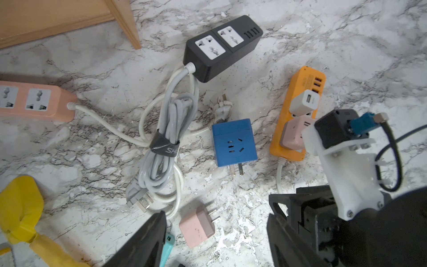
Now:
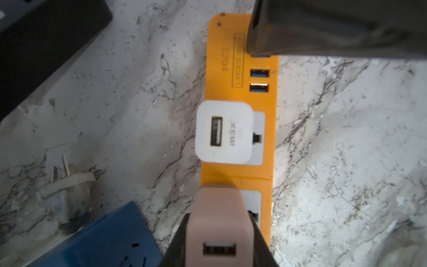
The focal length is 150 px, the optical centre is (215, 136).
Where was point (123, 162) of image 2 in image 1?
[238, 108]
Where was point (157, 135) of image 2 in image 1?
[257, 101]
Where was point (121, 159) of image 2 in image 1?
[237, 106]
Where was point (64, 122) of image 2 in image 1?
[216, 81]
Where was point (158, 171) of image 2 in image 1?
[253, 117]
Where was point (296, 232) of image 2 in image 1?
[308, 165]
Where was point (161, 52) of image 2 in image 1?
[270, 69]
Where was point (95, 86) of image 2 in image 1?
[235, 71]
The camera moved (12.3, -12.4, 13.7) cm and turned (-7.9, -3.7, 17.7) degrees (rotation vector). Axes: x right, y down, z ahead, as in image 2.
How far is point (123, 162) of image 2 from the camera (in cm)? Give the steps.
In image 1: (238, 108)
Lens distortion: small
Without the rotation = (238, 108) rotated by (7.9, 3.7, -17.7) degrees = (236, 78)
Disparity in x = 236 - 123 = 113 px
Pixels from centre = 236 - 215 = 21 px
Depth = (focal length * move right - pixels from centre * move ahead) / disparity = (150 * 12.3 - 21 * 13.7) / 113 = (1845 - 287.7) / 113 = 1557.3 / 113 = 13.8 cm
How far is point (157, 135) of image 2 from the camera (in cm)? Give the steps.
In image 1: (257, 101)
Lens distortion: small
Without the rotation = (257, 101) rotated by (7.9, 3.7, -17.7) degrees = (253, 64)
Disparity in x = 253 - 157 = 96 px
Pixels from centre = 253 - 215 = 38 px
Depth = (focal length * move right - pixels from centre * move ahead) / disparity = (150 * 12.3 - 38 * 13.7) / 96 = (1845 - 520.6) / 96 = 1324.4 / 96 = 13.8 cm
